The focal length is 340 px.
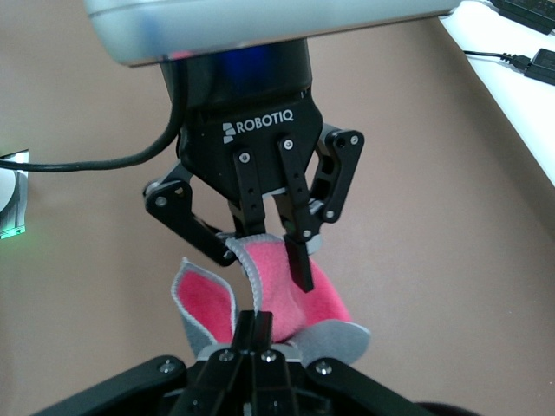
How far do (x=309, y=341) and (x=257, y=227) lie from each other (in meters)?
0.071

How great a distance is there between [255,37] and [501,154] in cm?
61.8

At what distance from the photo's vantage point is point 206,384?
0.326ft

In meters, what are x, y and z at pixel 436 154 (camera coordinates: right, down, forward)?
(0.280, -0.098, 0.596)

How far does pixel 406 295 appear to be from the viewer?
20.17 inches

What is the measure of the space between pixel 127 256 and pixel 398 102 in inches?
22.85

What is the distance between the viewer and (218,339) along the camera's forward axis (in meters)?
0.182

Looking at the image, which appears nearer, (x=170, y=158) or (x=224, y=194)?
(x=224, y=194)

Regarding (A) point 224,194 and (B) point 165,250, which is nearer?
(A) point 224,194

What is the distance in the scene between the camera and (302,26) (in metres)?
0.114

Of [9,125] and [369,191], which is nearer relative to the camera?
[369,191]

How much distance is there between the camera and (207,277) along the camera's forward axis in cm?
19.9

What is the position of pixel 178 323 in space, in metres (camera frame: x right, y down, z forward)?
(-0.163, 0.184, 0.537)

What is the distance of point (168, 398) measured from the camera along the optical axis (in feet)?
0.344

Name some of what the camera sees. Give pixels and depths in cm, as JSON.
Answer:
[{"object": "towel", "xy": [324, 300], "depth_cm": 20.5}]

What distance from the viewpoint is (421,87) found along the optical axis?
25.78 inches

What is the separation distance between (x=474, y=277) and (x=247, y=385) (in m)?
0.496

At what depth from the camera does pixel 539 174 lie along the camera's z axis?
0.560m
